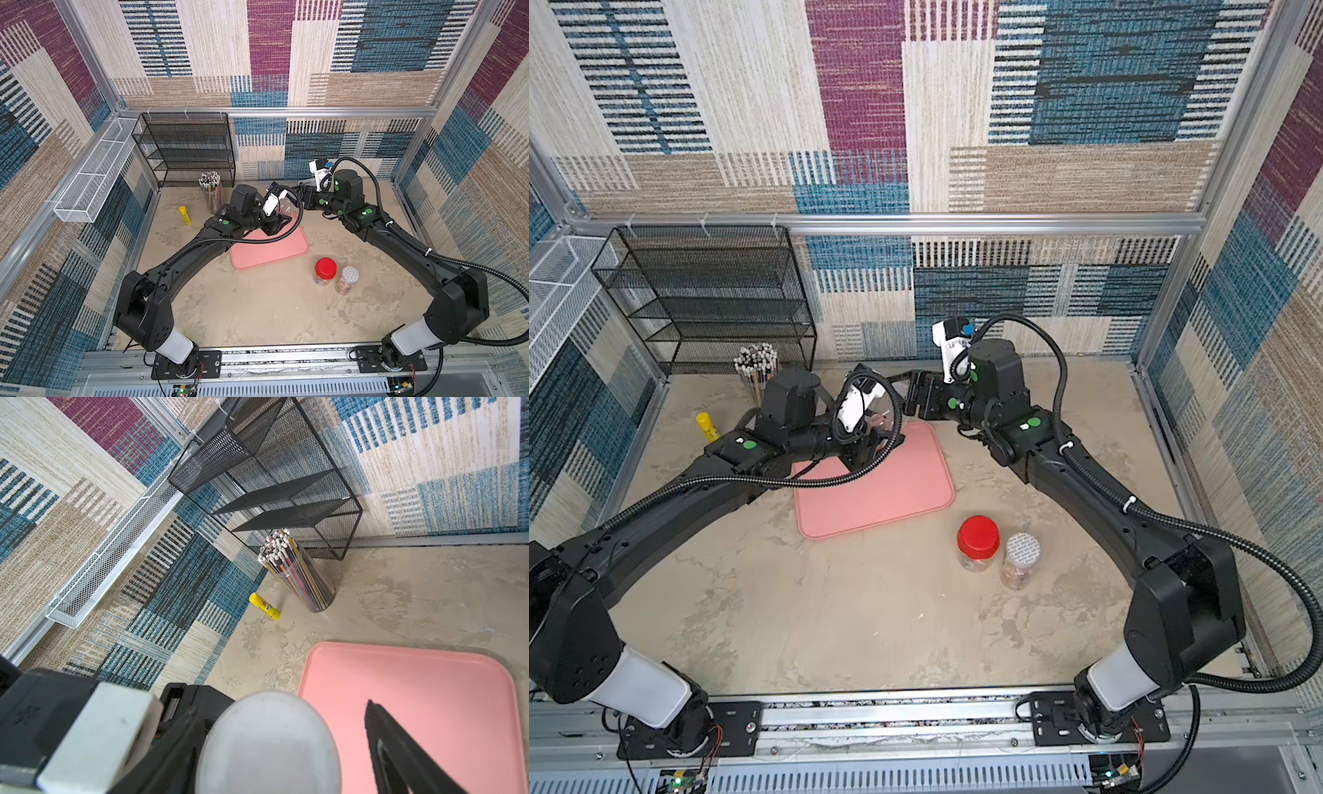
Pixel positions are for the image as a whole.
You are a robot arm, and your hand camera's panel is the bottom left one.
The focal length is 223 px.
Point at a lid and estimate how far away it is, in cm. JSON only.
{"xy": [267, 743], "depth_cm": 9.2}
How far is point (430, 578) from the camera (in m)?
0.405
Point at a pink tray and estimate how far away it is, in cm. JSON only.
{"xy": [420, 688], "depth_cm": 32.7}
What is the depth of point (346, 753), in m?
0.341
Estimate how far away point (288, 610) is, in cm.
60.1
